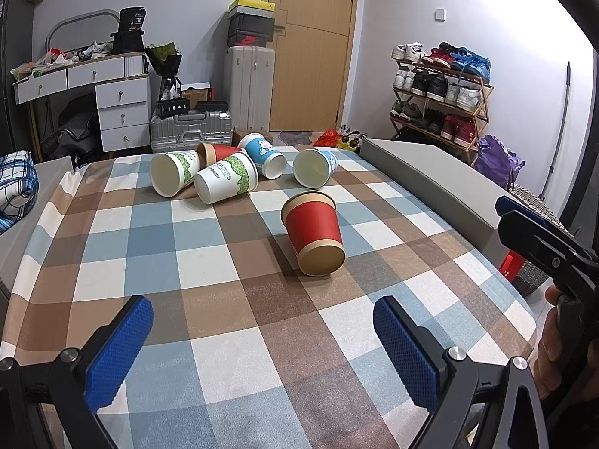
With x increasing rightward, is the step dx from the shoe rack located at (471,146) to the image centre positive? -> no
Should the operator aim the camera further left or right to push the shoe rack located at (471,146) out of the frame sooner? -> left
